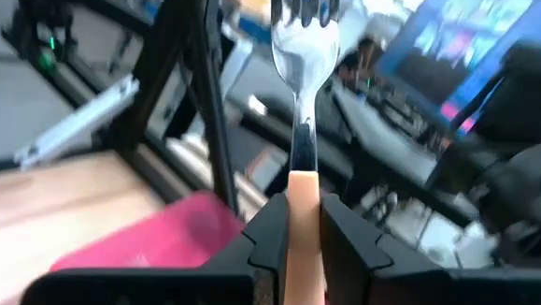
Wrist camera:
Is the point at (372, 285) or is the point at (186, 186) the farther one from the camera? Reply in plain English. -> From the camera's viewpoint, the farther of the point at (372, 285) and the point at (186, 186) is the point at (186, 186).
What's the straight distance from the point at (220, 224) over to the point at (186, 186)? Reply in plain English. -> Measured point to point, the point at (220, 224) and the point at (186, 186) are 10.9 centimetres apart.
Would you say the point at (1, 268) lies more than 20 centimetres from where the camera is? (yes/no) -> yes
